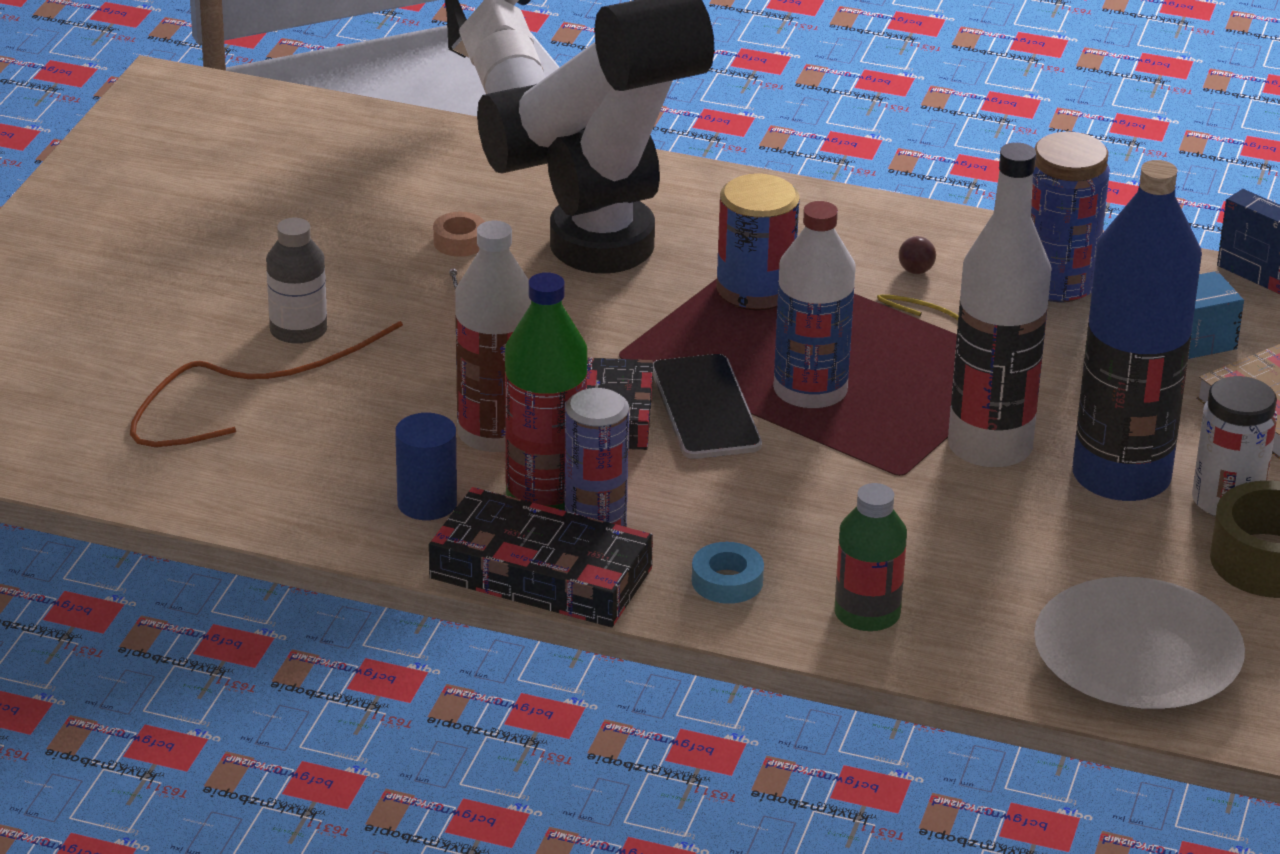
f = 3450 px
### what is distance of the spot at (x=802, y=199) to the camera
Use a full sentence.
From the lens, the spot at (x=802, y=199) is about 341 cm away.

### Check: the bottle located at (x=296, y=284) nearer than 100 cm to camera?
nope

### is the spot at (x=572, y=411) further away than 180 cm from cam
yep

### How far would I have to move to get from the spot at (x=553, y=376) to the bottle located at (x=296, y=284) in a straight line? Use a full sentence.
Between the spot at (x=553, y=376) and the bottle located at (x=296, y=284), the distance is 37 cm.

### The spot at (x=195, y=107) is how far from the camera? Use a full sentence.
Seen from the camera, the spot at (x=195, y=107) lies at a depth of 353 cm.

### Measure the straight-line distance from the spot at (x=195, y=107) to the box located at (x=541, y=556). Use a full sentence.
The segment joining the spot at (x=195, y=107) and the box located at (x=541, y=556) has a length of 88 cm.

